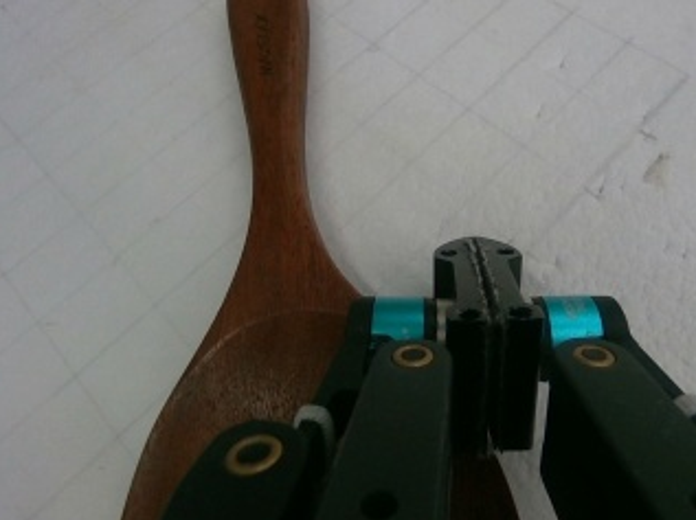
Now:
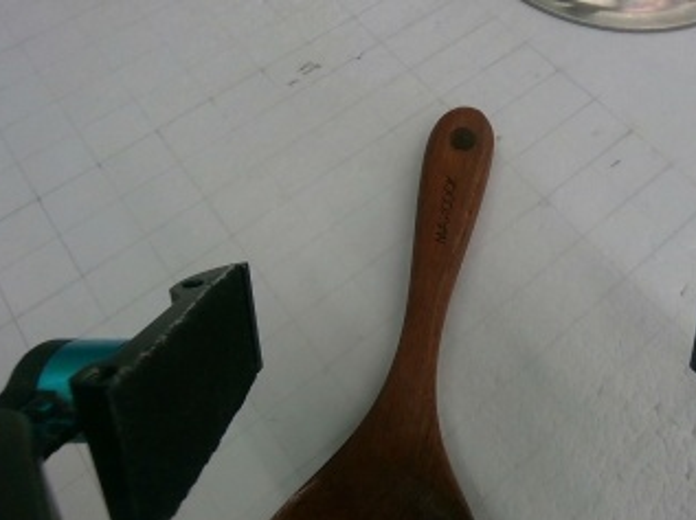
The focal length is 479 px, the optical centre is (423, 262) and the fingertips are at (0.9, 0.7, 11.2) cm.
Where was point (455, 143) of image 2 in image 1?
out of view
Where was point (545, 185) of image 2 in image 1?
[374, 31]
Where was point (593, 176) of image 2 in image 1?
[431, 12]
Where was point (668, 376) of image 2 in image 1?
[523, 206]
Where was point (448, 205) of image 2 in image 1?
[266, 39]
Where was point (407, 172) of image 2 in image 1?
[221, 39]
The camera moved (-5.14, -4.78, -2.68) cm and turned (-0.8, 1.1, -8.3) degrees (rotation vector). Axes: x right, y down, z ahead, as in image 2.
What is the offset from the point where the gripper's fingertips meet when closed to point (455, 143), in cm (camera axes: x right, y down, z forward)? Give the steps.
In image 1: out of view, so can't triangulate
Estimated depth ~ 16.5 cm
Right of the camera = (x - centre x) * depth / focal length = (455 - 423) * 16.5 / 479 = 1.1 cm
Down from the camera = (y - centre y) * depth / focal length = (143 - 262) * 16.5 / 479 = -4.1 cm
From the fingertips = (right, down, depth) - fingertips = (1.1, -4.1, 16.5) - (0.9, 0.7, 11.2) = (0.2, -4.8, 5.3) cm
If I closed now, would that point be between the fingertips? no
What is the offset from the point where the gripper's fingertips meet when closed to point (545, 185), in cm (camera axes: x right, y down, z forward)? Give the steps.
In image 1: (374, 31)
Lens distortion: small
Without the rotation = (374, 31) rotated by (0.8, -1.1, 8.3) degrees = (399, 17)
Disparity in y = 17 - 185 = -168 px
Pixels from centre = 17 - 262 = -245 px
Depth = (focal length * move down - pixels from centre * move ahead) / disparity = (479 * (-4.78) - (-245) * (-2.68)) / (-168) = (-2289.62 - 656.6) / (-168) = -2946.22 / (-168) = 17.5 cm
Right of the camera = (x - centre x) * depth / focal length = (545 - 423) * 17.5 / 479 = 4.5 cm
Down from the camera = (y - centre y) * depth / focal length = (185 - 262) * 17.5 / 479 = -2.8 cm
From the fingertips = (right, down, depth) - fingertips = (4.5, -2.8, 17.5) - (0.9, 0.7, 11.2) = (3.6, -3.5, 6.3) cm
If I closed now, would that point be between the fingertips? no
